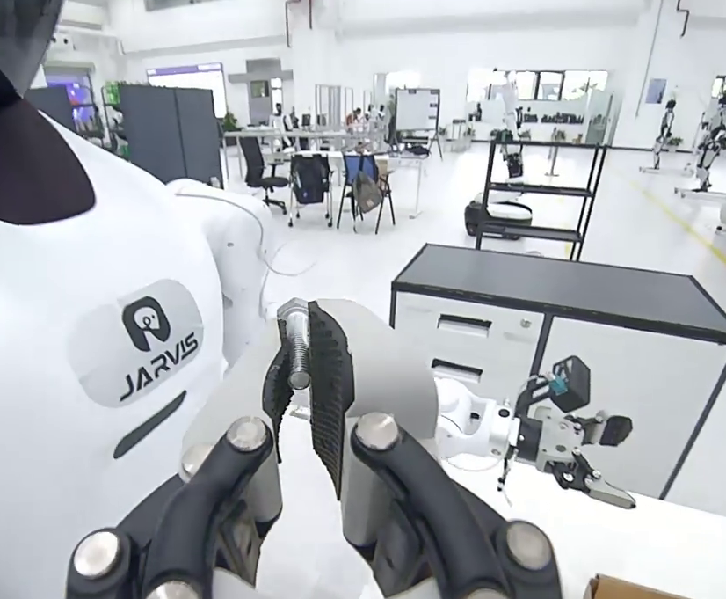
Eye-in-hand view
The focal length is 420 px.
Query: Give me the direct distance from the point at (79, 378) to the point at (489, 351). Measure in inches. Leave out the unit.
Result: 36.5
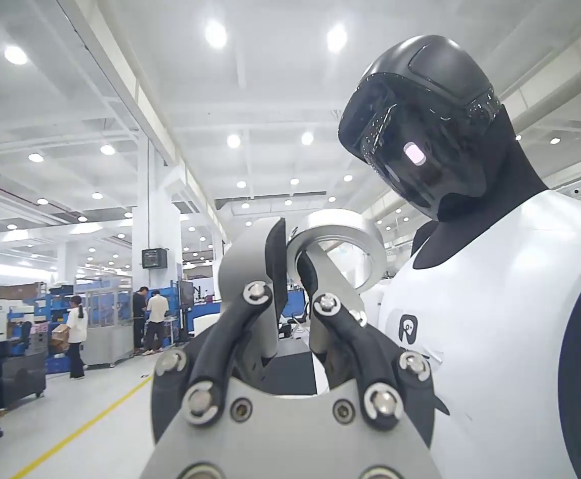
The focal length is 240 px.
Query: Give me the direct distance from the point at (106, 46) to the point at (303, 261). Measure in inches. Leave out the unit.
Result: 168.0
